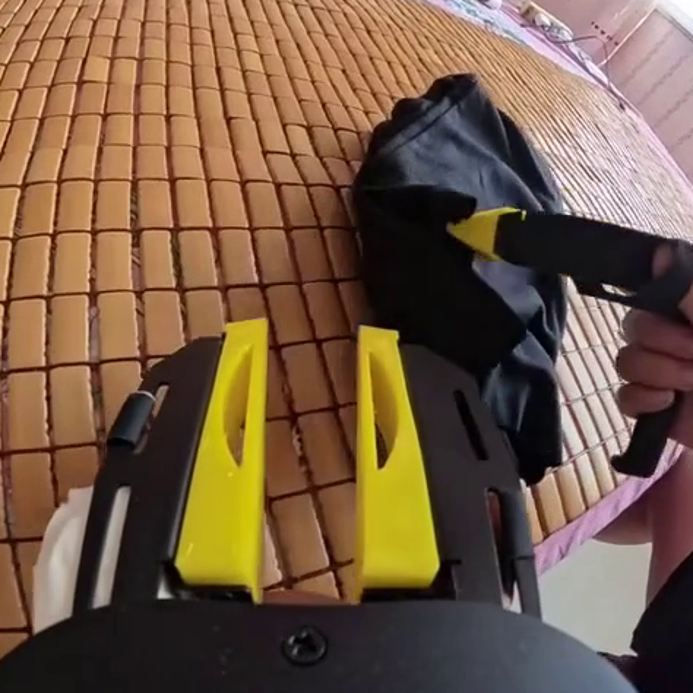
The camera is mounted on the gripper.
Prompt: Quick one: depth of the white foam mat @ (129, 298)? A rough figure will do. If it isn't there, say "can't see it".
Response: can't see it

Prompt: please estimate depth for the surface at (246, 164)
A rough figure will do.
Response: 30 cm

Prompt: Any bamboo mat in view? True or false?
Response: true

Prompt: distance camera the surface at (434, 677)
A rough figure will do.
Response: 4 cm

